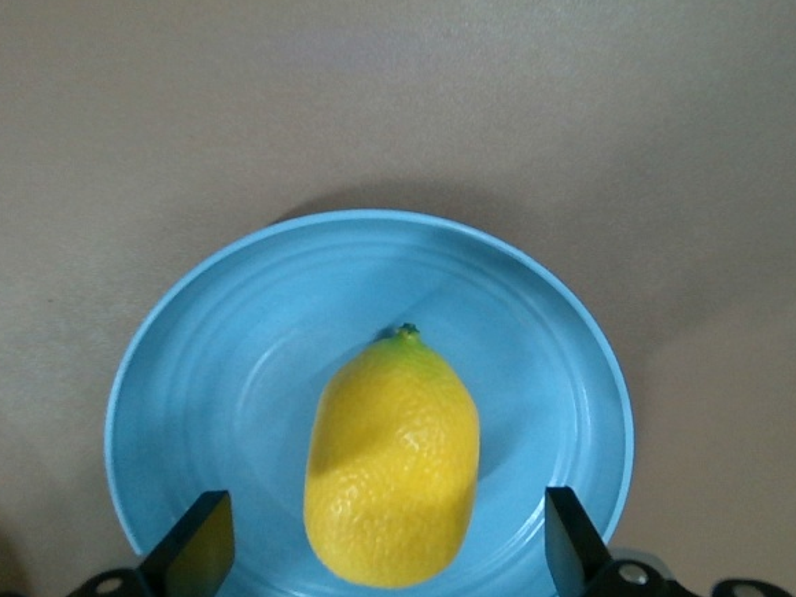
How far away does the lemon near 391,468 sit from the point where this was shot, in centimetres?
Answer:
14.3 centimetres
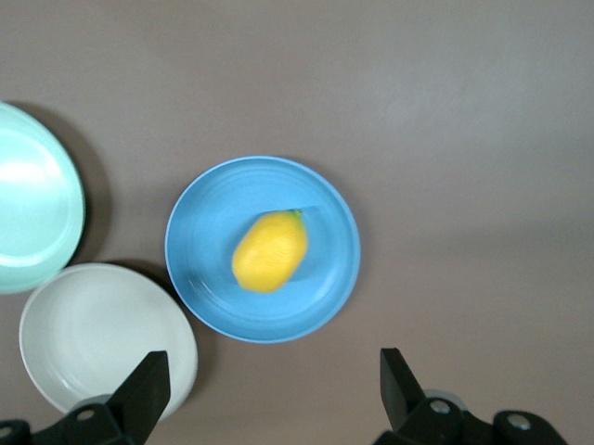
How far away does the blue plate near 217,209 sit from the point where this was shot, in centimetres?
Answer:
36.5 centimetres
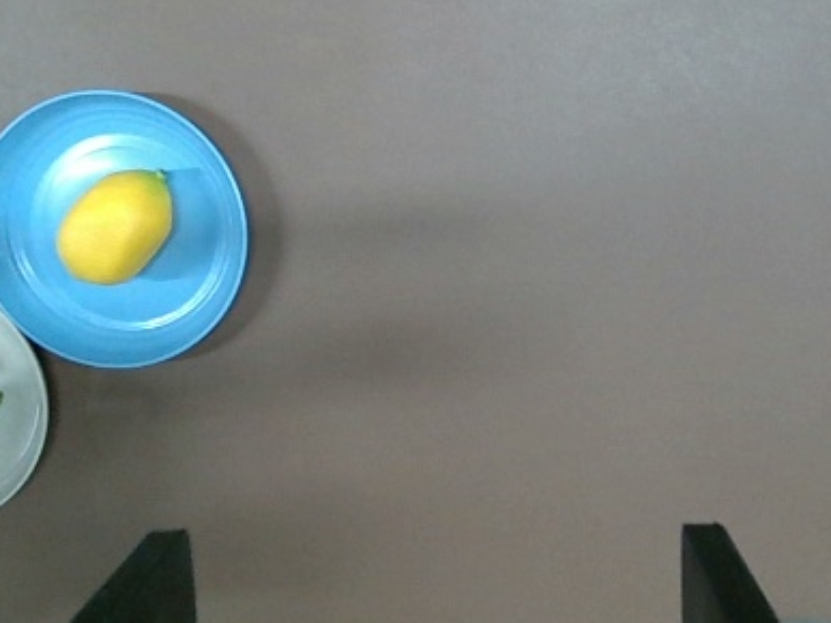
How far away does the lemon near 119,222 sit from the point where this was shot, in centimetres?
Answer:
53.1 centimetres
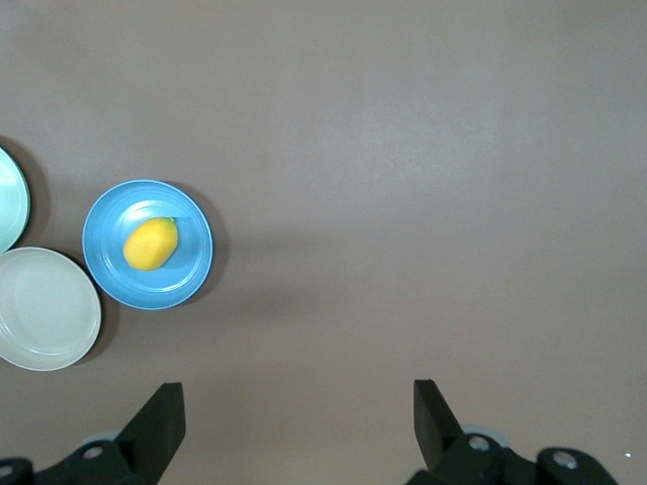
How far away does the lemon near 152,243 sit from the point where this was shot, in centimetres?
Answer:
53.2 centimetres
